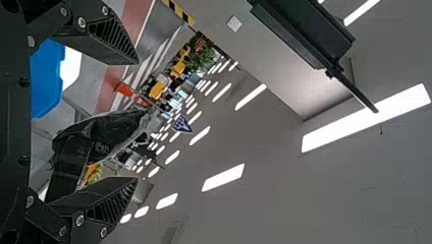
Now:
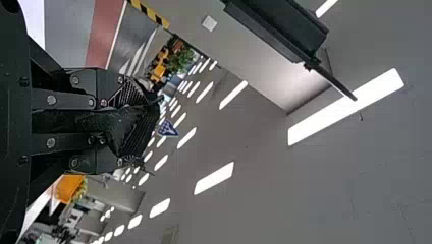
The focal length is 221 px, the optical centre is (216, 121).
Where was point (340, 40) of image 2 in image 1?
[367, 50]
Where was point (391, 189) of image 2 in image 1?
[407, 207]
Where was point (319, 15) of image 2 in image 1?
[347, 23]
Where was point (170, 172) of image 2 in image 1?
[181, 167]
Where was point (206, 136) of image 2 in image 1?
[219, 136]
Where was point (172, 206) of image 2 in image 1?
[179, 201]
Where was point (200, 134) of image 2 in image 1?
[213, 134]
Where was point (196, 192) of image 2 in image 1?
[203, 190]
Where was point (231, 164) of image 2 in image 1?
[241, 165]
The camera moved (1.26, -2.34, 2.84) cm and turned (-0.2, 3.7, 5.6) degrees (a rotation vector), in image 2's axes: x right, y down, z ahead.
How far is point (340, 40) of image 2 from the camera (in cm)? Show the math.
In image 1: (367, 50)
Lens distortion: small
Without the rotation = (367, 50) rotated by (0.2, -3.7, -5.6) degrees = (340, 39)
Parallax in y = 39 - 40 = -1 px, too small to triangulate
Depth by eye ≈ 288.3 cm
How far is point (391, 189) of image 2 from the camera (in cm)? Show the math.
In image 1: (407, 207)
Lens distortion: small
Without the rotation = (407, 207) rotated by (0.2, -3.7, -5.6) degrees = (390, 184)
Parallax in y = 184 - 189 = -5 px, too small to triangulate
Depth by eye ≈ 145.7 cm
